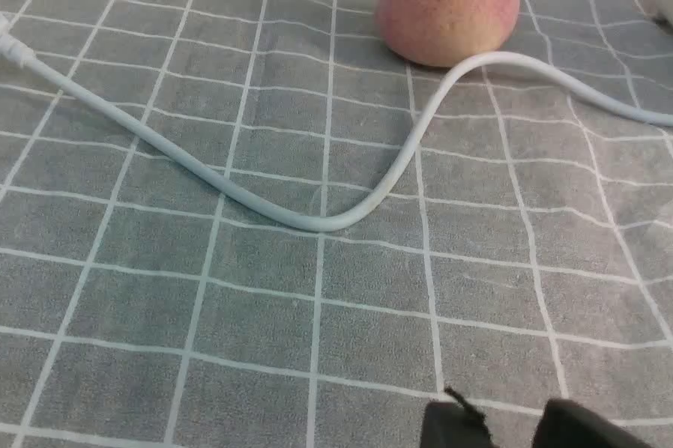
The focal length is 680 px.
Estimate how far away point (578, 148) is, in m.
0.371
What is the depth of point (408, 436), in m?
0.226
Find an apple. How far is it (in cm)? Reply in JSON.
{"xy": [434, 31], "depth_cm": 37.4}
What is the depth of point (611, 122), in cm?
39.5
